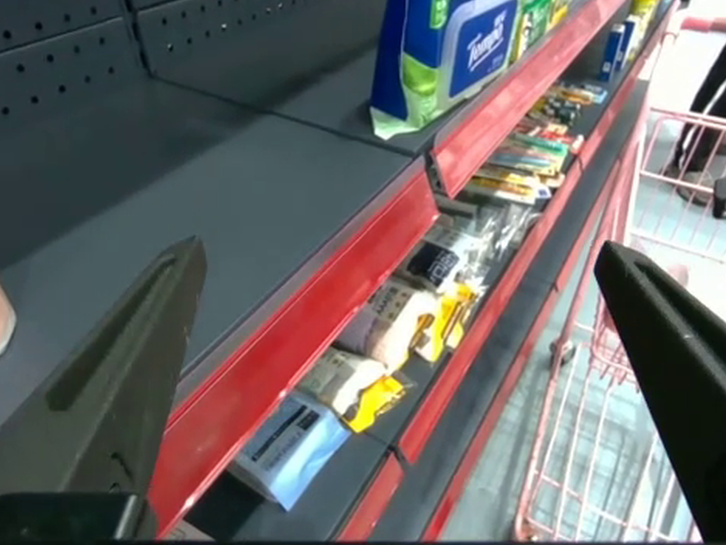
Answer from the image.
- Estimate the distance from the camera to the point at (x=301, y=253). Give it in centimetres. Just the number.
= 29.0
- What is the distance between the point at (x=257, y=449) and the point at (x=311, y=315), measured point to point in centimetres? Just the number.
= 39.4
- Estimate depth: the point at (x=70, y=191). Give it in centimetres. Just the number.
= 35.1
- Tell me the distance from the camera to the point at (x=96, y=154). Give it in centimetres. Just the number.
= 38.9
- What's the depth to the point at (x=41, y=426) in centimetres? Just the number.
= 7.7
